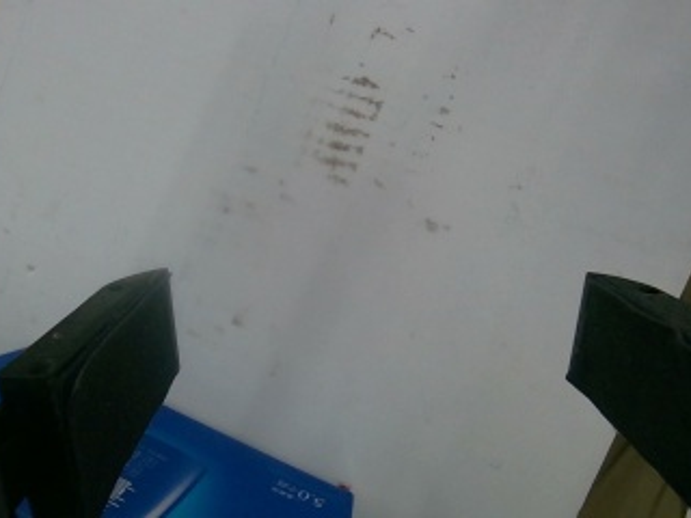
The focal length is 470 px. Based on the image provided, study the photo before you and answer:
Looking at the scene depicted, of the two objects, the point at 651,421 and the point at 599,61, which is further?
the point at 599,61

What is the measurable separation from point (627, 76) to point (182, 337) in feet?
1.109

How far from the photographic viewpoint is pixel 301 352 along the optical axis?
0.316 m

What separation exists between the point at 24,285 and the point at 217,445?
0.180m

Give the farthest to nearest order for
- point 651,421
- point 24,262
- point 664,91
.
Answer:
point 24,262 > point 664,91 > point 651,421

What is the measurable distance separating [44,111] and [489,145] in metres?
0.308

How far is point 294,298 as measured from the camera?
316mm

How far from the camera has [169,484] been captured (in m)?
0.242

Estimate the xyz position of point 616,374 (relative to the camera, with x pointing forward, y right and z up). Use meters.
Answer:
(0.085, 0.048, -0.021)

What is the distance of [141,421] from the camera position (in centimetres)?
8.1

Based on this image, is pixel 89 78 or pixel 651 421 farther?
pixel 89 78

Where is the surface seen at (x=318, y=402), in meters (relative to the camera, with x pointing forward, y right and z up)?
(0.316, -0.019, -0.097)

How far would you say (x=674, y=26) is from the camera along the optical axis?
0.985ft

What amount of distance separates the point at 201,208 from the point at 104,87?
0.361ft

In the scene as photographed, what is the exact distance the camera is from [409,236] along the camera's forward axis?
312 millimetres

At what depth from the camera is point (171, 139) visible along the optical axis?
318 mm

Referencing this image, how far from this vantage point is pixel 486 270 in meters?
0.310

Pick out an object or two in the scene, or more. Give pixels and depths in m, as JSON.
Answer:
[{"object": "blue box", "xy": [225, 488], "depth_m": 0.259}]
